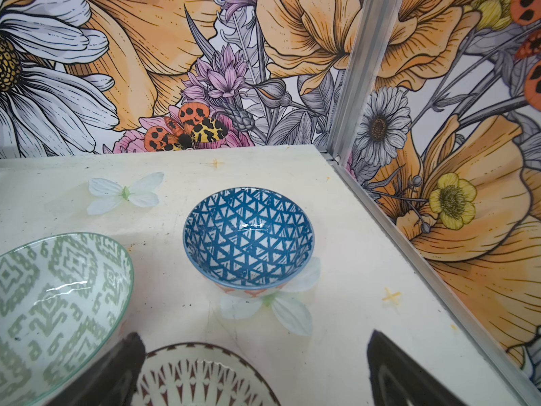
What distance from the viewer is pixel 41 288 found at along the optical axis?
0.177 m

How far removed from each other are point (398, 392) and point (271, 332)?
0.140m

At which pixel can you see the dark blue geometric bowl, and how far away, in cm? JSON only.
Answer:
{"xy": [248, 235], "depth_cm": 25.2}

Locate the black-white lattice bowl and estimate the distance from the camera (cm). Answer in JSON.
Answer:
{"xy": [203, 379], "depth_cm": 13.0}

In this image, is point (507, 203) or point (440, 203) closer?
point (507, 203)

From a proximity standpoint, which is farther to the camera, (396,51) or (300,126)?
(300,126)

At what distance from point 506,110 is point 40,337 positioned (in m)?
0.471

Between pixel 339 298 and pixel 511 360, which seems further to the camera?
pixel 511 360

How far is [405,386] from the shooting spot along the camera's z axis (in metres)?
0.072

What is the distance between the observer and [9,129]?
34.4 centimetres

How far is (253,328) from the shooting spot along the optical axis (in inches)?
7.84

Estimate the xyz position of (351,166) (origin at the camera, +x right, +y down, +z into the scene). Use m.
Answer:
(0.171, -0.071, 0.500)

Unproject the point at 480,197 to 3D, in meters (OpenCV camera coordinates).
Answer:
(0.239, -0.006, 0.278)

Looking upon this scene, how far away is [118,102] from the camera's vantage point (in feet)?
1.200

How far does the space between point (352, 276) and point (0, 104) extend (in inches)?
21.58

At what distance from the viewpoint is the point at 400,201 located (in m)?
0.388

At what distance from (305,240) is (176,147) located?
34.0cm

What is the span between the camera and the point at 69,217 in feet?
0.891

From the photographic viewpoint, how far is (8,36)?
0.942ft
